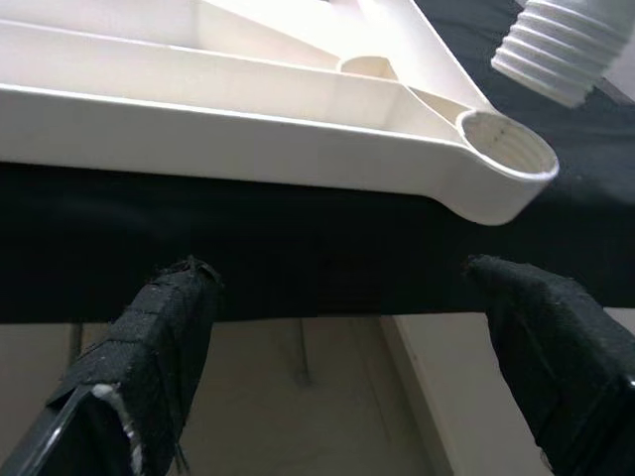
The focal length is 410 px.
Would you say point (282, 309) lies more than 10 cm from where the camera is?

yes

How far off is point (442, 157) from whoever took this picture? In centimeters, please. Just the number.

17.6

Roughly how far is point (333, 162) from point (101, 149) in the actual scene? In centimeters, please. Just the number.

8.8

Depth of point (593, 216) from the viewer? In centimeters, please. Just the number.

23.1

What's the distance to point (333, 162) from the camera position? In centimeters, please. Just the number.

16.9

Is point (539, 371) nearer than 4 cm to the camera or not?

no

